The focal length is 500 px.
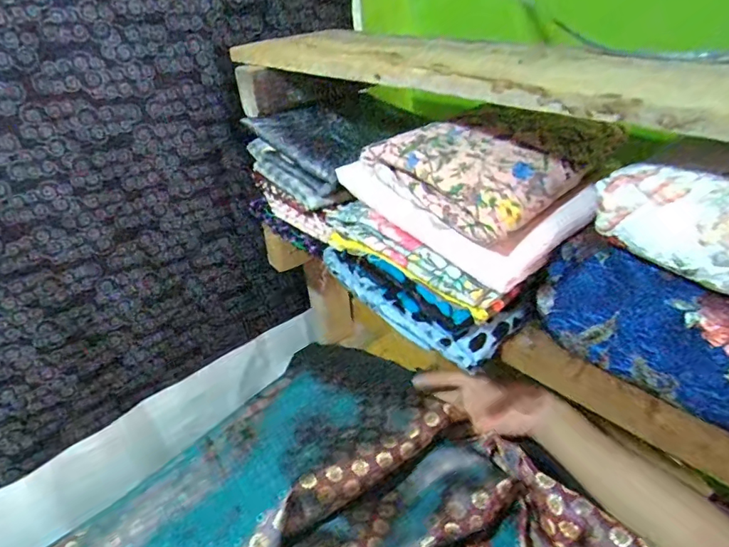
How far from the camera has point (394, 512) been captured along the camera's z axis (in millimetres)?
468

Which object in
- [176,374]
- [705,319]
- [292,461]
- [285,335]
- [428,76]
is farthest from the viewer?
[285,335]

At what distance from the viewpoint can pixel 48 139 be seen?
21.67 inches

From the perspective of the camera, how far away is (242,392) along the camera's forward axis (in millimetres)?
878

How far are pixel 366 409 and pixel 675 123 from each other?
0.392 meters

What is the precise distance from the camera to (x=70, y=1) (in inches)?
20.53

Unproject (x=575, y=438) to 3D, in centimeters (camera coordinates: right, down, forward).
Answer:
(20.6, 16.1, 48.6)

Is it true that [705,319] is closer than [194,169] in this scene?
Yes

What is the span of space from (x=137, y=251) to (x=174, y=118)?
0.595 ft

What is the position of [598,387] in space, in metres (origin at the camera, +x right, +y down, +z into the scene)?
(0.184, 0.090, 0.392)

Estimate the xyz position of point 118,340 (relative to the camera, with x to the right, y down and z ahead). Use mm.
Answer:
(-342, 93, 692)

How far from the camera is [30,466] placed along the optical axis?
65.3 cm

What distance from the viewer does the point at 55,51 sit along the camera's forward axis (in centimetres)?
52.8

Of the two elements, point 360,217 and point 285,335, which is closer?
point 360,217

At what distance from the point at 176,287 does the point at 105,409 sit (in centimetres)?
20.0

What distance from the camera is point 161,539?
1.653ft

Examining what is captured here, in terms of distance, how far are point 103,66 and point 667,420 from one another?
2.133 ft

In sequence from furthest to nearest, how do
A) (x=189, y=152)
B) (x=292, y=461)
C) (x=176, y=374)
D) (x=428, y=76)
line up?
(x=176, y=374) > (x=189, y=152) > (x=292, y=461) > (x=428, y=76)

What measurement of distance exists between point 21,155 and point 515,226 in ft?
1.698

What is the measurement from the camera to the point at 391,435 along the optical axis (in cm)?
49.5

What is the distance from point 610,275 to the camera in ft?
1.236

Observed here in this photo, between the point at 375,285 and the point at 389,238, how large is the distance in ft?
0.180

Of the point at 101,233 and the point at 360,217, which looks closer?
the point at 360,217
